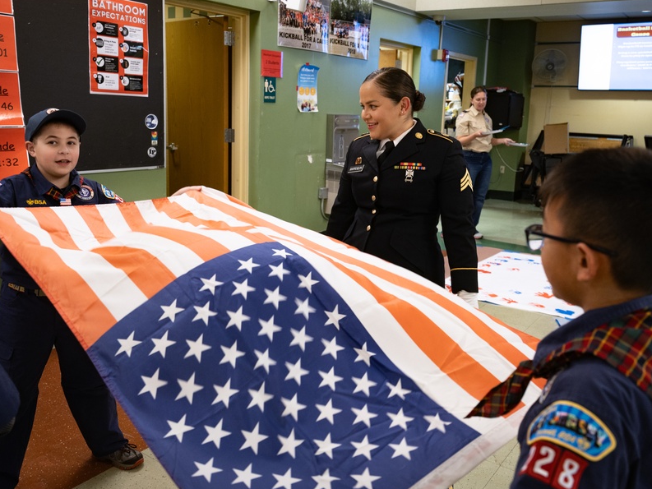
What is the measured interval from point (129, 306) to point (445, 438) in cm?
89

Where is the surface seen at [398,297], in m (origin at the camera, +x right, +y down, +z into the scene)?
(0.22, 0.16, 1.86)

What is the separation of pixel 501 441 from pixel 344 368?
418 mm

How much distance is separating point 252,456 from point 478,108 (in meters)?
6.12

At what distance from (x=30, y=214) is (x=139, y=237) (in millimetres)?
412

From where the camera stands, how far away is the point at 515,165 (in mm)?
10045

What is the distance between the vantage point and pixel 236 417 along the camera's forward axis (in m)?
1.47

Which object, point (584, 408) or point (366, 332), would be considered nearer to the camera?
point (584, 408)

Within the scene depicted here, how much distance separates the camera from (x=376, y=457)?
1.35 meters

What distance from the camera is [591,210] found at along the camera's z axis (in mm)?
843

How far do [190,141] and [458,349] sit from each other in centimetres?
450

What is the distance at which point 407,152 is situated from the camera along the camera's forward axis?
227cm

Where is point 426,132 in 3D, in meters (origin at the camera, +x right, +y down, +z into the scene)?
(0.37, -0.41, 2.30)

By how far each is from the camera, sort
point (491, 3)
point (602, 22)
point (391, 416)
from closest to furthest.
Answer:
point (391, 416)
point (491, 3)
point (602, 22)

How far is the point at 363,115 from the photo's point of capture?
228 cm

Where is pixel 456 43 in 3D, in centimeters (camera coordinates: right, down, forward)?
(178, -273, 845)

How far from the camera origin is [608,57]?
8959 millimetres

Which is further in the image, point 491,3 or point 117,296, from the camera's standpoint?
point 491,3

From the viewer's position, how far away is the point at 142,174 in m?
4.40

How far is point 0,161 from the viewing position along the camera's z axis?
3600 millimetres

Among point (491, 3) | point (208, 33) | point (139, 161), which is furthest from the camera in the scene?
point (491, 3)

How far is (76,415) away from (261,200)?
347cm

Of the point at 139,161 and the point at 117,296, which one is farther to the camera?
the point at 139,161
